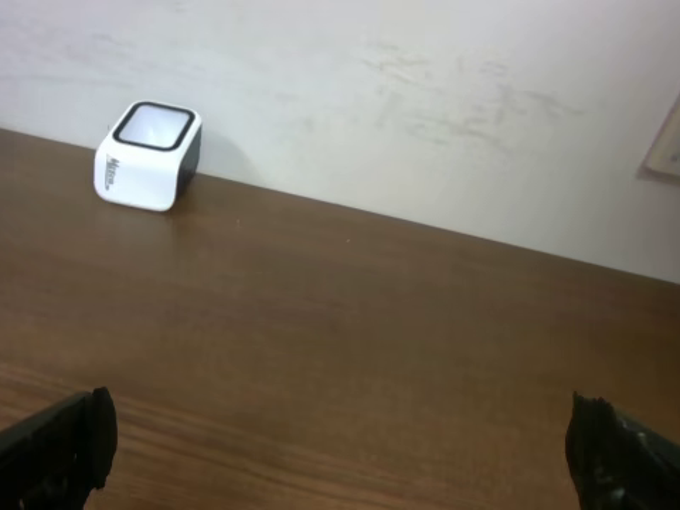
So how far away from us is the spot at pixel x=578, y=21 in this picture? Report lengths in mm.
Estimated at 506 millimetres.
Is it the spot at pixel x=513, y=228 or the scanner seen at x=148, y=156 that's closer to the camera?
Closer: the scanner seen at x=148, y=156
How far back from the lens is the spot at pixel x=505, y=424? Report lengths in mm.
Maybe 344 millimetres.
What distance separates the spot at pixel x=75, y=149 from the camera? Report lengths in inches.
It's about 24.3 inches away.
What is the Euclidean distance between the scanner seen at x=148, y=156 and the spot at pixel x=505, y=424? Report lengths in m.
Roughly 0.428 metres in a straight line.
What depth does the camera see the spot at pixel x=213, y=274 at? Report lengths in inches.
Somewhere near 17.0 inches.
